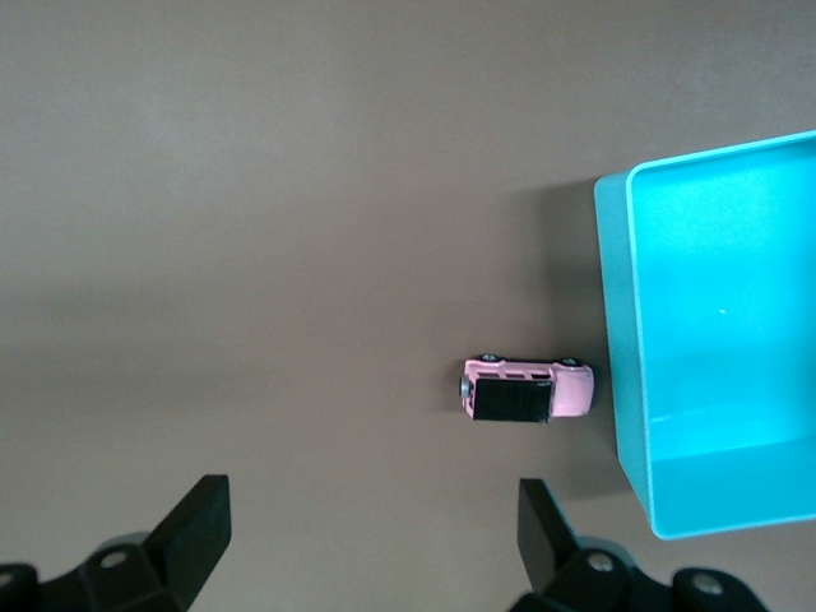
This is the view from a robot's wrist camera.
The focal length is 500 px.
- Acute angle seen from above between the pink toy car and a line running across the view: 2°
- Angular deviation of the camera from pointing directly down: 14°
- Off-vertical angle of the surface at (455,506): 90°
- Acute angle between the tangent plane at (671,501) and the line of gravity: 4°
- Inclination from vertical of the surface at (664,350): 89°
